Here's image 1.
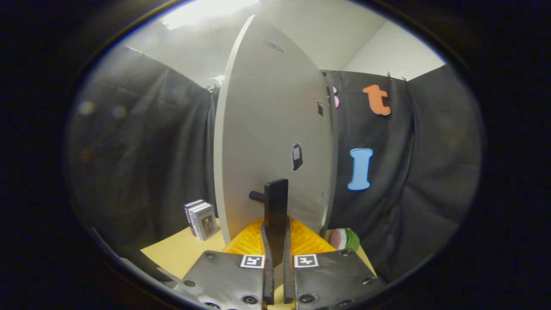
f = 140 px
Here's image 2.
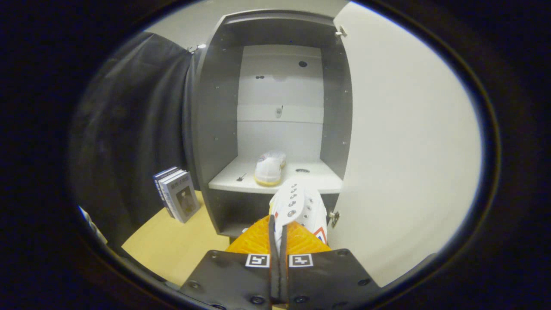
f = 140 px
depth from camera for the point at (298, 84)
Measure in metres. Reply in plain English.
0.498m, roughly.
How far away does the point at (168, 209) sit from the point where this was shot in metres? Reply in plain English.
Roughly 0.403m.
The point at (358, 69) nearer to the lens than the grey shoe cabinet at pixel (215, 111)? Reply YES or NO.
YES.
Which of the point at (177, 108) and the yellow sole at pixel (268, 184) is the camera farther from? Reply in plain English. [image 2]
The point at (177, 108).
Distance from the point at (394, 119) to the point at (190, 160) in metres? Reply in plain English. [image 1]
Best guess: 1.424m.
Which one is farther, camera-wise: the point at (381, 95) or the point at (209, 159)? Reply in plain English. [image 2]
The point at (209, 159) is farther.
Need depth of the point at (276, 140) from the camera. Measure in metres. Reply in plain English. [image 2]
Roughly 0.573m from the viewpoint.
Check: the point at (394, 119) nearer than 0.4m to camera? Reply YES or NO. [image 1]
NO.
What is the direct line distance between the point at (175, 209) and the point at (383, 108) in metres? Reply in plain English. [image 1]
It's about 1.572m.
